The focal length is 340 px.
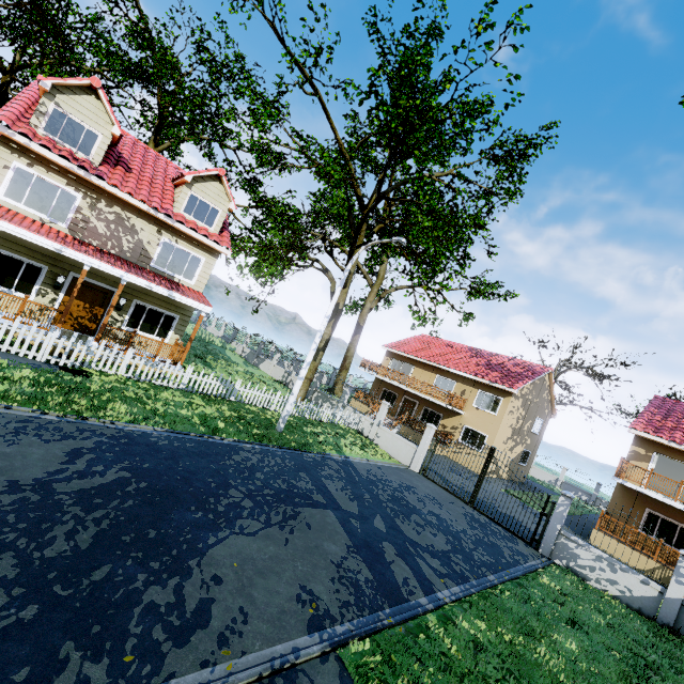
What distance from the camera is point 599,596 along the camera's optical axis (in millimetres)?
10500

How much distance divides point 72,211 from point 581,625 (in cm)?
2063

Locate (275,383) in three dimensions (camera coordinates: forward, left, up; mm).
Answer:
(26328, 5142, -3168)

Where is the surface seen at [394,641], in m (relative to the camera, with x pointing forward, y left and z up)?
(5.50, -0.85, -4.82)

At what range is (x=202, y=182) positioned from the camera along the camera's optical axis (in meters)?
15.6

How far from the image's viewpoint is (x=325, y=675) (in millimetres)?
4406

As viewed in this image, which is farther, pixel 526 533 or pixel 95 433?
pixel 526 533

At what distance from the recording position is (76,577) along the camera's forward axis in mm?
4312

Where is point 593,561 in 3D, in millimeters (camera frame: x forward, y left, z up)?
(12062, -8877, -7746)

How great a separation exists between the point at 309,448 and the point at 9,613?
33.6 feet

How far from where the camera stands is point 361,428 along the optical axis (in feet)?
68.8

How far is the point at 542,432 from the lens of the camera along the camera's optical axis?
3153 cm

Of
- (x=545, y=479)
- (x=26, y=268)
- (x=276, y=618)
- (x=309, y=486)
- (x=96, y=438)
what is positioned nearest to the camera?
(x=276, y=618)

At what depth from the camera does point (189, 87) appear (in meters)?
20.7

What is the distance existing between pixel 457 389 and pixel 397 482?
16.1 metres

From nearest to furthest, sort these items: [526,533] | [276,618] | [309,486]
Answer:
[276,618] < [309,486] < [526,533]

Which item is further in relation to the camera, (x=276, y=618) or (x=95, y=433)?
(x=95, y=433)

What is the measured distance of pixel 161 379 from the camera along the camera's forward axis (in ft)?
45.5

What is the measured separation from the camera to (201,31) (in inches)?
778

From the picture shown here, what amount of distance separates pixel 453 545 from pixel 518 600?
2.24 metres

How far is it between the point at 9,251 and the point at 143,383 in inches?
260

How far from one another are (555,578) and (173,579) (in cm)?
1150

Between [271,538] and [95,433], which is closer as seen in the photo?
[271,538]
